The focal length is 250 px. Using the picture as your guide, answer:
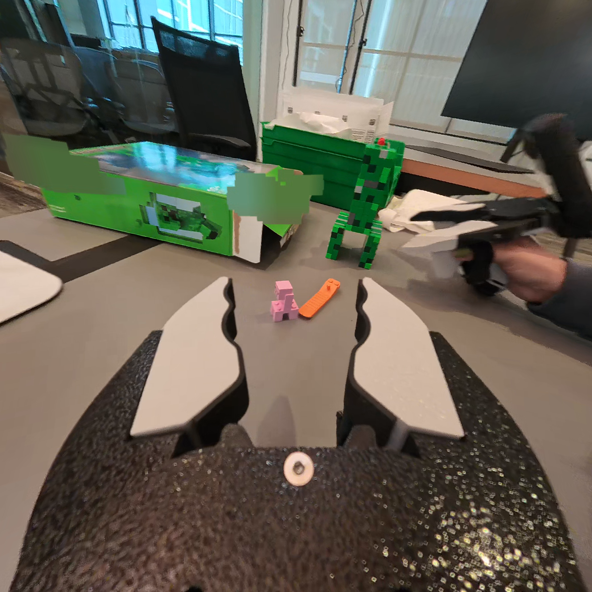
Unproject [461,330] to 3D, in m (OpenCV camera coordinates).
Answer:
(0.183, 0.038, 0.274)

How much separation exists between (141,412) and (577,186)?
0.378 meters

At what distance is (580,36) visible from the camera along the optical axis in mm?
1650

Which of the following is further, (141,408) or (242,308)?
(242,308)

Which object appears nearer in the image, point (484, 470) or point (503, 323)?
point (484, 470)

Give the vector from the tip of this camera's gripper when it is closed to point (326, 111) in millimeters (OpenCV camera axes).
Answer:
(63, -368, 363)

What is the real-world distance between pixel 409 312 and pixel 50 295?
0.976ft

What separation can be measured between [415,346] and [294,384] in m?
0.129

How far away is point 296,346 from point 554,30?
2922 mm

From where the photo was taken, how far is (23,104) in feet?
7.313

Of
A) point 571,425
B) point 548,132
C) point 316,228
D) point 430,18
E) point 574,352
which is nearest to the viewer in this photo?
point 571,425

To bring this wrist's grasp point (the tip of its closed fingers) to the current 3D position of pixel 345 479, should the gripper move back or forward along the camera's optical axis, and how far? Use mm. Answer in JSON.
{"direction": "back", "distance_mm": 96}

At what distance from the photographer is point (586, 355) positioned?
26.8 cm

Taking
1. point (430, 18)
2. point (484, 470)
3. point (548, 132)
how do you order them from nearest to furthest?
1. point (484, 470)
2. point (548, 132)
3. point (430, 18)

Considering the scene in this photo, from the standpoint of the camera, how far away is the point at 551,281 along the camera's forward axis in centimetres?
26.5

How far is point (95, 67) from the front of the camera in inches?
102.77

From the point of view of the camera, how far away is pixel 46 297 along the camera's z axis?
22.3cm

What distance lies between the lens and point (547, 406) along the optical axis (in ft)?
0.687

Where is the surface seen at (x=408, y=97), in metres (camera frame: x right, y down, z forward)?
(1.448, -2.568, 3.209)

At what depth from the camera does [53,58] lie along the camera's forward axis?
245.6cm

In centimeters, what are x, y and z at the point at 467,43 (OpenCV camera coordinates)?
(191.2, -281.9, 276.8)

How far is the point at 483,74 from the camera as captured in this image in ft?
6.219

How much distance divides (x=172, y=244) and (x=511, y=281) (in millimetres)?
423

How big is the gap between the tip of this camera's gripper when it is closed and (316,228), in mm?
320

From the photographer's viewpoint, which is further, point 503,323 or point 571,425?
point 503,323

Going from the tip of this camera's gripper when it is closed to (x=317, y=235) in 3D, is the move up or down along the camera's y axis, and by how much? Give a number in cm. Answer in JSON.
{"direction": "up", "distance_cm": 9.4}

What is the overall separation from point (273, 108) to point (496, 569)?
4672mm
